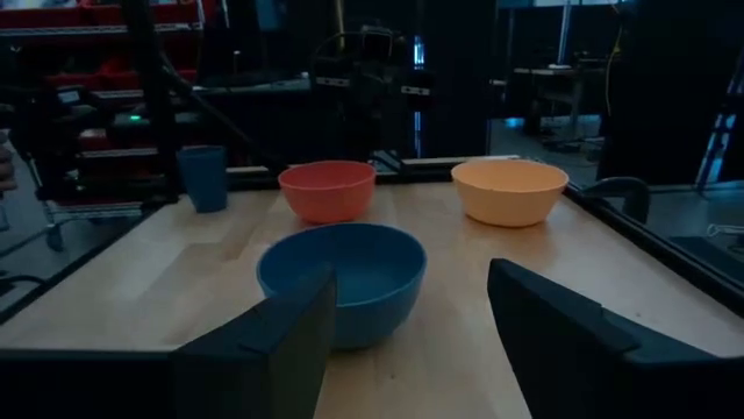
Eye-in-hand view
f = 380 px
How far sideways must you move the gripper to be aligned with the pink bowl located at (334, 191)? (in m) 0.069 m to the left
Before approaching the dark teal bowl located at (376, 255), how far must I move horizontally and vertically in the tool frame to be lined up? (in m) 0.010 m to the left, 0.126 m down
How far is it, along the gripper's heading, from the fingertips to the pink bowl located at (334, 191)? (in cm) 41.3 cm
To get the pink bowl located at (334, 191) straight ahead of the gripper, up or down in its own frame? Down
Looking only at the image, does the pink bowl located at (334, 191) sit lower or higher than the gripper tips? Higher
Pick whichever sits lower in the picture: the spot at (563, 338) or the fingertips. The spot at (563, 338)
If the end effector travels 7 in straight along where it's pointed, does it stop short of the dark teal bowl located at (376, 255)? Yes
